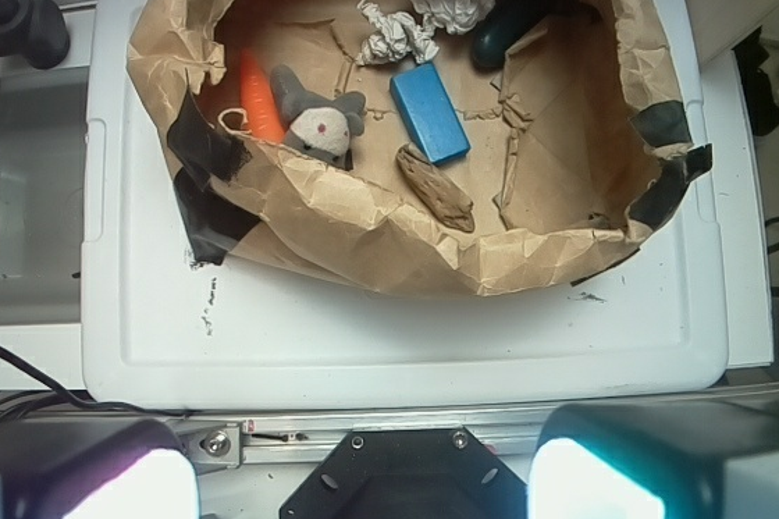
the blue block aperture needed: 3.1 cm
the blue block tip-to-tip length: 6.1 cm
